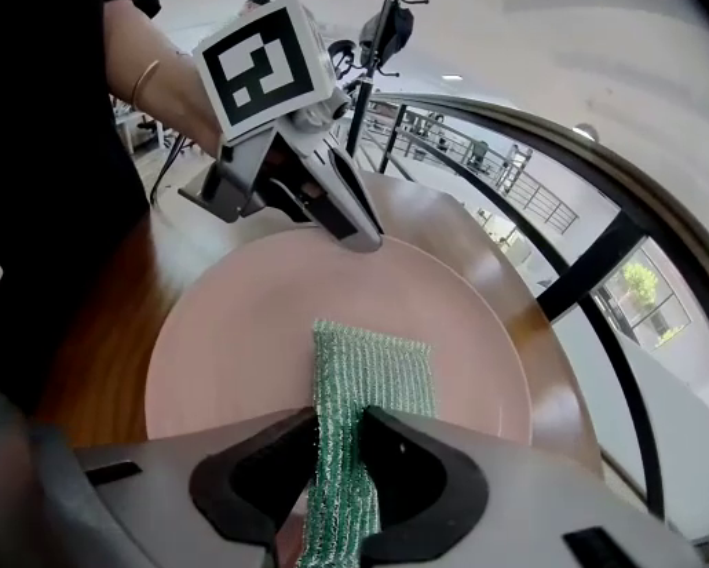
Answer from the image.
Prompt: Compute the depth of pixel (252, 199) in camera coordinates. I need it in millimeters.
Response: About 160 millimeters from the camera.

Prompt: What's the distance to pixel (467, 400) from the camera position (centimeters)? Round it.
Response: It's about 14 centimeters away.

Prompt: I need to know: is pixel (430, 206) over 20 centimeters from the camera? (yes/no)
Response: Yes

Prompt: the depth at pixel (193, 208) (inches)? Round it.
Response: I'd say 9 inches.

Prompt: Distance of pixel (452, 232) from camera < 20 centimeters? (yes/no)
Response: No

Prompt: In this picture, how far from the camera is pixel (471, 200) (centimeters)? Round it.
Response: The depth is 388 centimeters.

